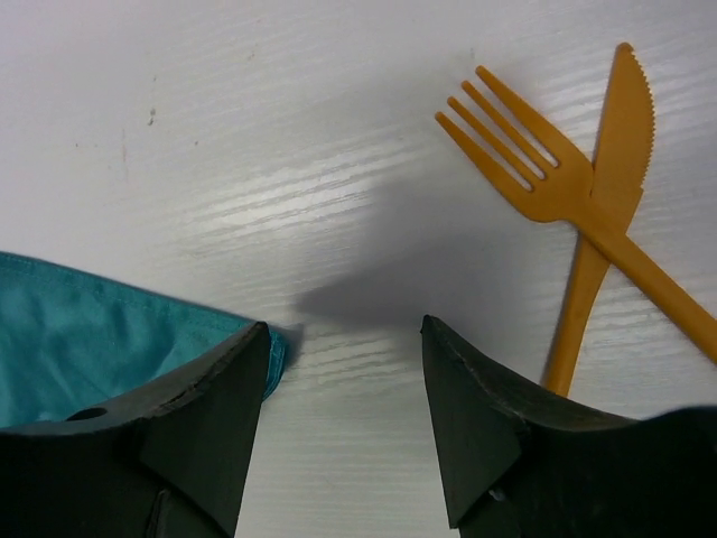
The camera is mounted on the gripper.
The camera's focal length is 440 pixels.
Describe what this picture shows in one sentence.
A robot gripper's two black fingers are above a pale surface with a teal cloth on the left and an orange fork crossed over an orange knife on the right.
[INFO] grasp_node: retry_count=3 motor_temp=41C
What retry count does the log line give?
3
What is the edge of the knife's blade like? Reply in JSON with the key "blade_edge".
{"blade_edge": "serrated"}
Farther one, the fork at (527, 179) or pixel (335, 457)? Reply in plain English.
Of the pair the fork at (527, 179) and pixel (335, 457), the one farther out is pixel (335, 457).
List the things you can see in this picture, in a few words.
fork, knife, teal cloth, black gripper fingers
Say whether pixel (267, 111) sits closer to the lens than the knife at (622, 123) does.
No
